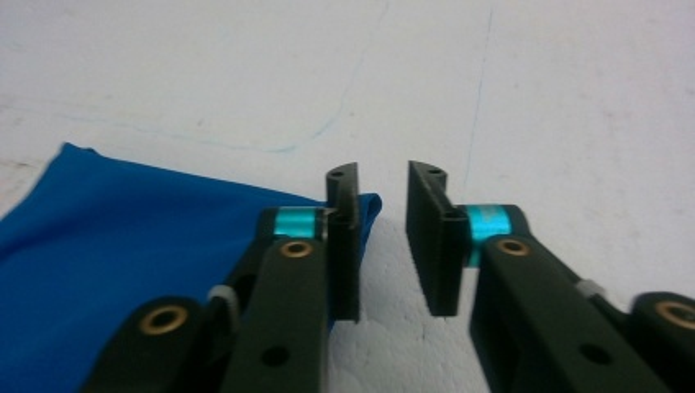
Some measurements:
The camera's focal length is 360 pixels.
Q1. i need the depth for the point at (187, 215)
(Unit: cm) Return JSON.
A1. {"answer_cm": 15.7}

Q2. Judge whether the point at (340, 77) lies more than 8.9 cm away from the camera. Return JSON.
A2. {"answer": true}

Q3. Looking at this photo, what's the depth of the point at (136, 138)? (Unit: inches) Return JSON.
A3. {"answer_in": 7.9}

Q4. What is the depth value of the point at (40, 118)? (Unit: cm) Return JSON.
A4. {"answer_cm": 22.2}

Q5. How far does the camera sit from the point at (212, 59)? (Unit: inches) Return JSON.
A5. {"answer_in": 9.4}

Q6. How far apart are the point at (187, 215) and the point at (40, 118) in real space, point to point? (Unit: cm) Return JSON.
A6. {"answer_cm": 14.9}

